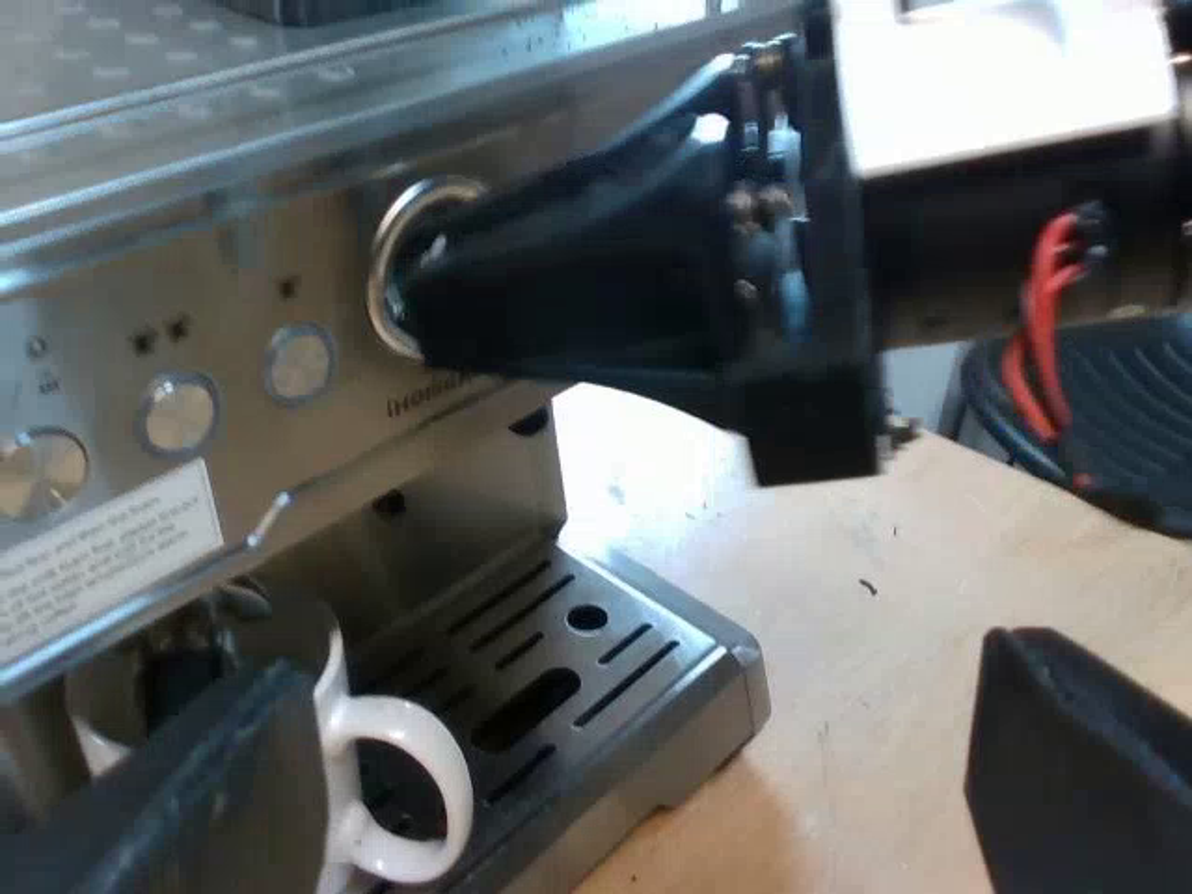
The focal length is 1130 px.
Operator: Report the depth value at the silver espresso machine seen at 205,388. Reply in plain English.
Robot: The silver espresso machine seen at 205,388 is at a depth of 23.7 centimeters.
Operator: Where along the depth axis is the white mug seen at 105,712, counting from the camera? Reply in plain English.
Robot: The depth at the white mug seen at 105,712 is 32.7 centimeters.
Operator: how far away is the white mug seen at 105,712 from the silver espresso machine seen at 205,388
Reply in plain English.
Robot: The estimated distance from the white mug seen at 105,712 to the silver espresso machine seen at 205,388 is 13.9 centimeters.
